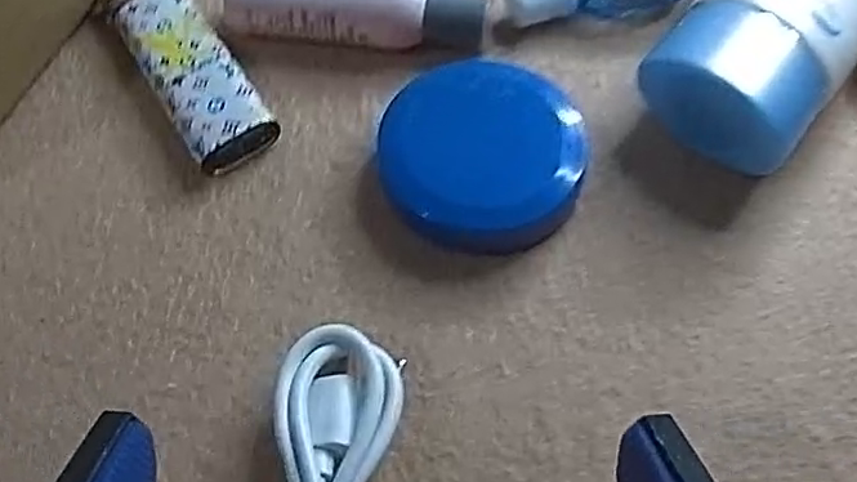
**If I stand where the camera is, which way do I move my hand to go from the blue disc to the blue-white bottle near <777, 31>, right or left?**
right

**In a NumPy image array indexed as img[row, col] with row 0 at the top, is the row index of the blue disc smaller than that of the blue-white bottle near <777, 31>?**
no

**Would the centre of the photo get closer to the patterned lighter if the patterned lighter were nudged slightly leftward?**
no

**If you index the photo as a matrix with rows counted from the top, does the patterned lighter sit in a later row than the blue disc?**
no

**If the photo were cut vertically halfway between the blue disc and the blue-white bottle near <777, 31>, would the blue disc be on the right or left piece?**
left

**Which way would a fan aimed from the patterned lighter at the pink tube push the air, right or left as seen by the camera?**
right

